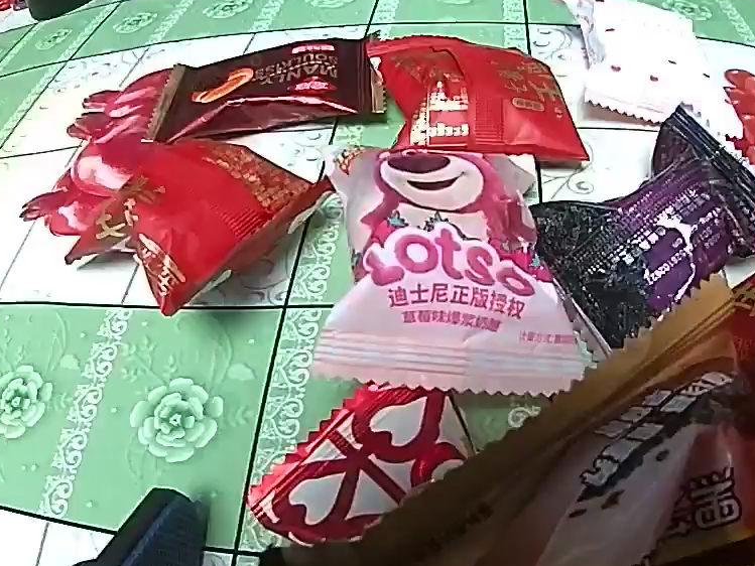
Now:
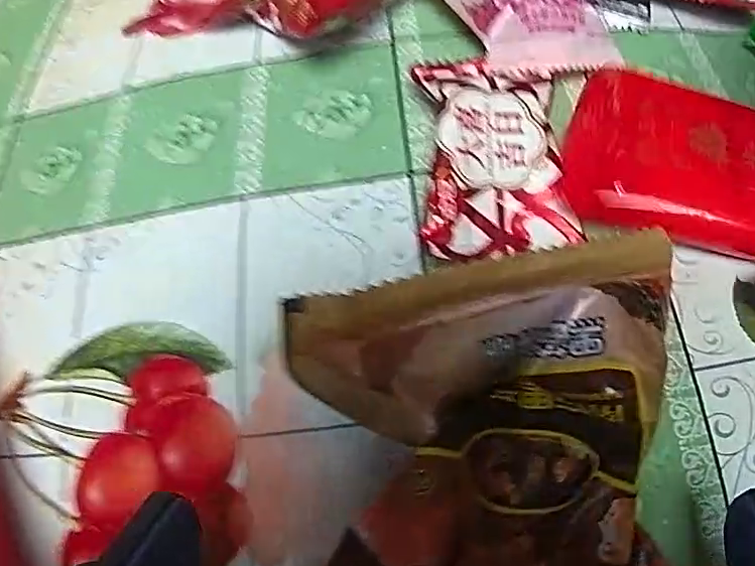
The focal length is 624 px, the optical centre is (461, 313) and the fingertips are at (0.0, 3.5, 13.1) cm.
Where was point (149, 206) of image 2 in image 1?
out of view
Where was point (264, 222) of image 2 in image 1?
[58, 562]
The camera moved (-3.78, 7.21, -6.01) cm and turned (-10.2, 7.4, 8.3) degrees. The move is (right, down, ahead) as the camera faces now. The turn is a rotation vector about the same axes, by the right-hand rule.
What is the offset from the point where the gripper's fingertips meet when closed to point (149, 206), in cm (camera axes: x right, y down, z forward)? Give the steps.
Same point in image 1: out of view, so can't triangulate
Depth ≈ 16.2 cm
Right of the camera ≈ -9.0 cm
Down from the camera ≈ -3.1 cm
Offset = (right, down, depth) - fingertips = (-9.0, -3.1, 16.2) - (0.0, 3.5, 13.1) = (-9.0, -6.6, 3.1) cm
If I closed now, would that point be between the fingertips? no
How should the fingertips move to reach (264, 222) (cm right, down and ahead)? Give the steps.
Same point in image 1: (58, 562)
Lens distortion: too large to triangulate
Depth ≈ 16.1 cm
Right of the camera ≈ -5.3 cm
Down from the camera ≈ -2.5 cm
Offset = (right, down, depth) - fingertips = (-5.3, -2.5, 16.1) - (0.0, 3.5, 13.1) = (-5.3, -6.0, 3.0) cm
If I closed now, would that point be between the fingertips? no
